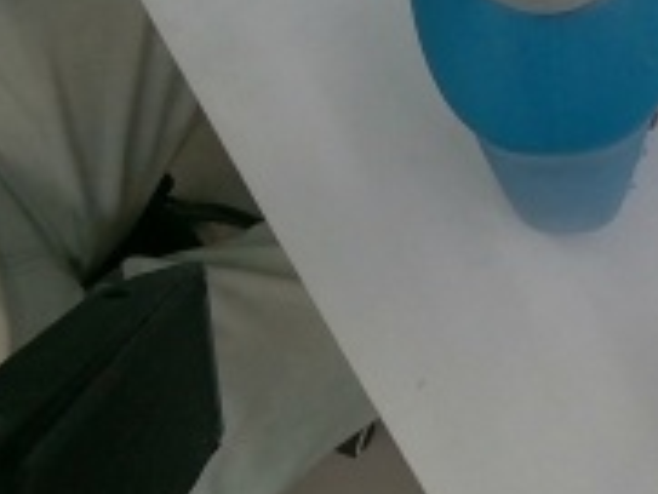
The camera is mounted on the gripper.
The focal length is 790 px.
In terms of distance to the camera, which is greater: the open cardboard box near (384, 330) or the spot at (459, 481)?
I don't see an open cardboard box.
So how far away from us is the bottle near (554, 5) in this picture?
11.8 centimeters or so.
